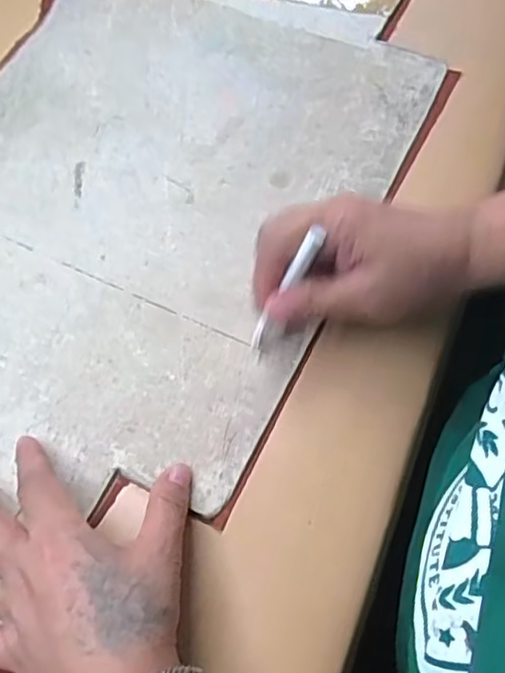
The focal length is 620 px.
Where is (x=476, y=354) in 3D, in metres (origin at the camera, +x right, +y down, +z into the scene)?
(0.159, 0.014, 0.432)

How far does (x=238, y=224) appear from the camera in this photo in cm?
38.4

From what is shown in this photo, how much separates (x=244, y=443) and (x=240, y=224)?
0.450ft

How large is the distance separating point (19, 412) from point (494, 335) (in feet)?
1.03

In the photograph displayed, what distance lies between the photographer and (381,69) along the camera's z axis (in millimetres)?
439

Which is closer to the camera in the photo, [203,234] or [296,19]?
[203,234]

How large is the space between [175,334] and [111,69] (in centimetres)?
20.8

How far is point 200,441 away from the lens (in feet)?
1.06

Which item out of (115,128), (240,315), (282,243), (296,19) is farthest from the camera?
(296,19)

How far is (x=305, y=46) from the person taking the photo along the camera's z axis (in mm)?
453

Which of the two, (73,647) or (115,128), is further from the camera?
(115,128)

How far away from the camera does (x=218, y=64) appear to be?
1.457 feet

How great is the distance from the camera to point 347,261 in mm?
304

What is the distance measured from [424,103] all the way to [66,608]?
36.9cm

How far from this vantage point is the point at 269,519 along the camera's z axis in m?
0.30

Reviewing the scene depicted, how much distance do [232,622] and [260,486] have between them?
67 mm

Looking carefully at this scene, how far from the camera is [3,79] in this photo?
439 millimetres

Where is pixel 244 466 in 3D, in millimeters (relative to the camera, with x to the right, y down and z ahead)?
(-4, 68, 316)

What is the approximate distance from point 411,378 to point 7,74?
1.104 ft

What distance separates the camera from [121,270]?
1.226 ft

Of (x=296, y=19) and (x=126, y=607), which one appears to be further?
(x=296, y=19)

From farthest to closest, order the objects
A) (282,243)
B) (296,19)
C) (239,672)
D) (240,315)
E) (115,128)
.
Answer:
(296,19)
(115,128)
(240,315)
(282,243)
(239,672)

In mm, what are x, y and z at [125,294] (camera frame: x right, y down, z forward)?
(-72, -23, 366)
